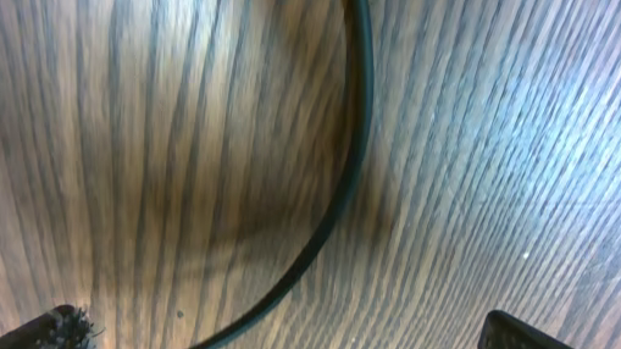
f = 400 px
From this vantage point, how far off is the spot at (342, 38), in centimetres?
9.7
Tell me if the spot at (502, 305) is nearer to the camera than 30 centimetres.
yes
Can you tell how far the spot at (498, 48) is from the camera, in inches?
3.9
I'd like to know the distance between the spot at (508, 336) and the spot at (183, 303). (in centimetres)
9.8
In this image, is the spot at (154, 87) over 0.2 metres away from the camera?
no
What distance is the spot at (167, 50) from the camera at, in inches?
3.8
